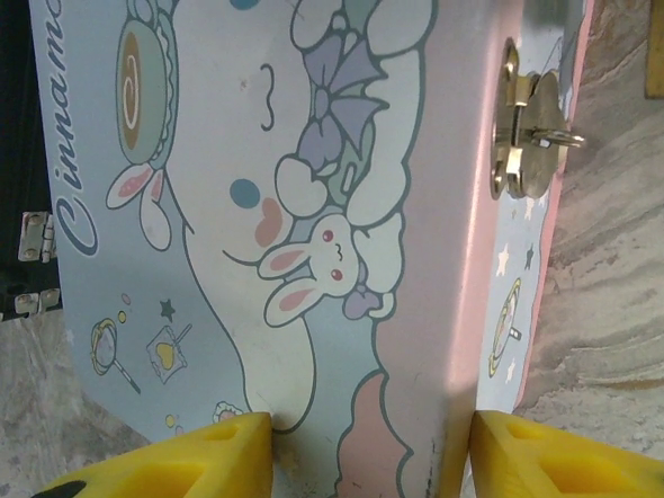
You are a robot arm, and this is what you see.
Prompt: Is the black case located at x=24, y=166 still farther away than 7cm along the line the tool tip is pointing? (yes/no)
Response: Yes.

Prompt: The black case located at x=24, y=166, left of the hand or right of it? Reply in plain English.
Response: For alignment with the black case located at x=24, y=166, the direction of travel is left.

